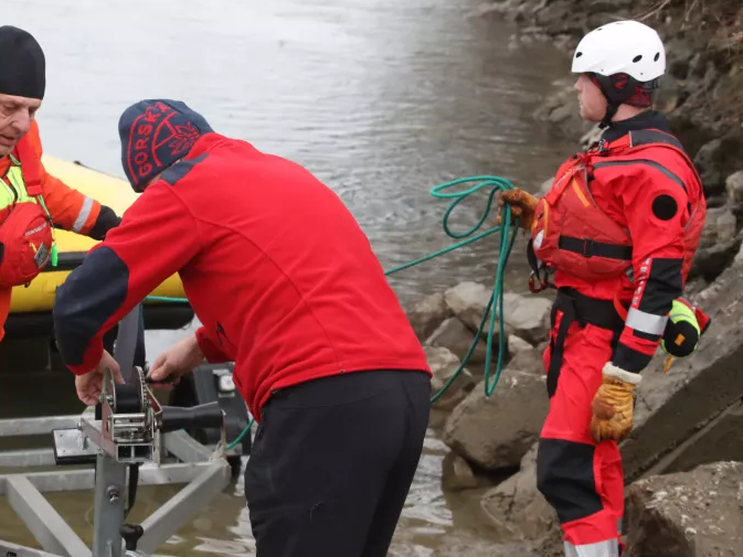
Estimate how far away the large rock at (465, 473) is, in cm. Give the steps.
Edges: (441, 478), (488, 479)
Real size ≈ 20.5 cm
Size in the image = sqrt((488 - 441)^2 + (479 - 478)^2) = 47 px
Focal length ≈ 1360 px
Depth = focal length * real size / size in the image = 1360 * 20.5 / 47 = 593.2 cm
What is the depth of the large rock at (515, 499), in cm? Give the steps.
Edges: (538, 444), (480, 502)
Real size ≈ 32.3 cm
Size in the image = sqrt((538 - 480)^2 + (502 - 444)^2) = 82 px
Depth = focal length * real size / size in the image = 1360 * 32.3 / 82 = 535.7 cm
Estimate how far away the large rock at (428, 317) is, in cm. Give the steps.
Edges: (412, 326), (447, 305)
Real size ≈ 22.8 cm
Size in the image = sqrt((447 - 412)^2 + (326 - 305)^2) = 41 px
Depth = focal length * real size / size in the image = 1360 * 22.8 / 41 = 756.3 cm
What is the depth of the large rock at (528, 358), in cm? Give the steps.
Edges: (505, 367), (544, 367)
Real size ≈ 18.2 cm
Size in the image = 544 - 505 = 39 px
Depth = focal length * real size / size in the image = 1360 * 18.2 / 39 = 634.7 cm
